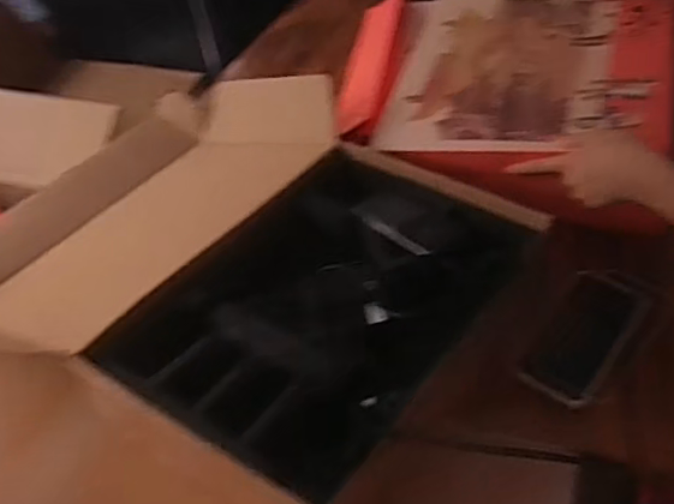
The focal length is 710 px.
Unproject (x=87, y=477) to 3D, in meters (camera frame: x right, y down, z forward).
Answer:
(-0.204, 0.187, 0.625)

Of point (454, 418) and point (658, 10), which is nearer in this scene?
point (454, 418)

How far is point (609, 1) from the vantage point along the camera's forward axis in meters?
0.914

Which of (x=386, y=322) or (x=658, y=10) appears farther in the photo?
(x=658, y=10)

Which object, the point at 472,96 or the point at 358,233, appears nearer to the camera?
the point at 358,233

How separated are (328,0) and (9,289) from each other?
747 mm

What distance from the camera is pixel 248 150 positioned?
3.061 ft

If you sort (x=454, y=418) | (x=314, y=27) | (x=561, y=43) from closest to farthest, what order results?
1. (x=454, y=418)
2. (x=561, y=43)
3. (x=314, y=27)

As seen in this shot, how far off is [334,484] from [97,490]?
0.224m

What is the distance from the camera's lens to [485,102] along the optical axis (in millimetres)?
812

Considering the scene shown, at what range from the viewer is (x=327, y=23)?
1.219 meters

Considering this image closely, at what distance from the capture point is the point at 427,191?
0.721 m

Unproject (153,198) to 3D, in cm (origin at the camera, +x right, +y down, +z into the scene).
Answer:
(-22.5, -6.8, 91.7)

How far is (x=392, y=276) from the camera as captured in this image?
665mm

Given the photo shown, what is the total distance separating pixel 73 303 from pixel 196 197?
0.190 metres

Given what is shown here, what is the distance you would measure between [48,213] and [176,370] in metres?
0.393

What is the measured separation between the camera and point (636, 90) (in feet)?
2.461

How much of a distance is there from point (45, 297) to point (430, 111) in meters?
0.481

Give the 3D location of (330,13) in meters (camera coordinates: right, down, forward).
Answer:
(-0.007, -0.420, 1.239)

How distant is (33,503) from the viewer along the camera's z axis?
0.618 meters

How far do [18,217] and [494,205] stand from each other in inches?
22.41

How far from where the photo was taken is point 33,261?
865mm

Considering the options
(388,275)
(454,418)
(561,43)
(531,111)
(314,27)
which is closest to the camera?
(454,418)
